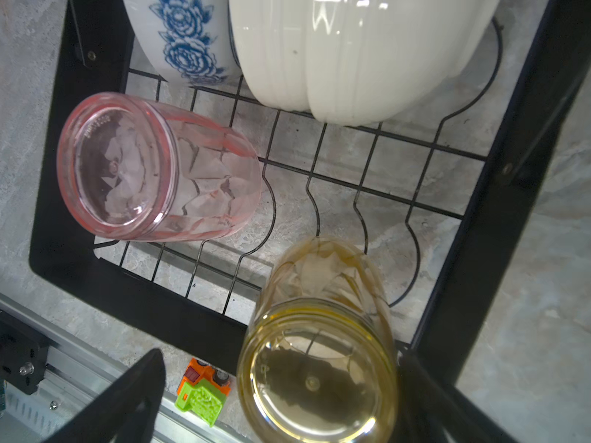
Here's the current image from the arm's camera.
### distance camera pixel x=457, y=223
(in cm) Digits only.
18.7

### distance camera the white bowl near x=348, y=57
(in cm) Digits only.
10.0

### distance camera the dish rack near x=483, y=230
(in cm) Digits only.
14.5

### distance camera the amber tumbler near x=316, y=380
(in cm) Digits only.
8.5

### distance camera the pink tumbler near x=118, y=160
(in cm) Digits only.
11.0

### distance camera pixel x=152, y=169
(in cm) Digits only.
10.5

